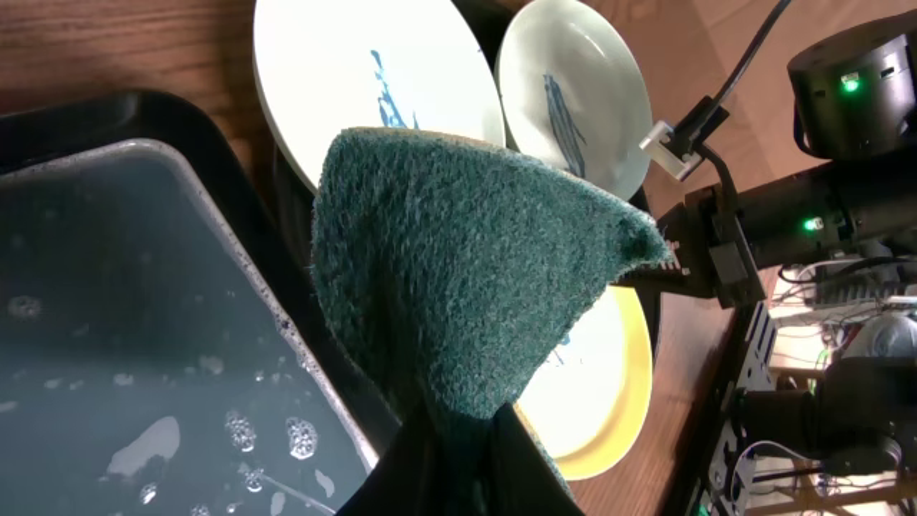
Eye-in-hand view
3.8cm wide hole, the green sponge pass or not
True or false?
false
